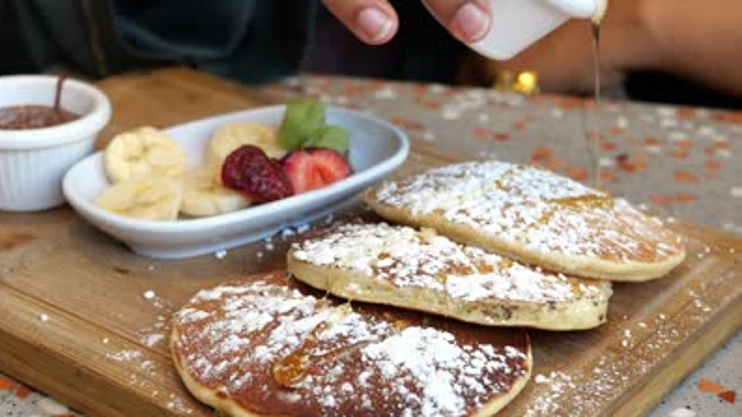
- Figure out the length of the banana slice @ (144, 199). Report lengths in centimetres. Roughly is fine.
= 4
- Camera-to-pancake @ (339, 365) range? Report lengths in centimetres. Roughly is fine.
= 57
- how far the banana slice @ (144, 199) from the pancake @ (339, 365)
Report lengths in centimetres. Roughly is fine.
= 16
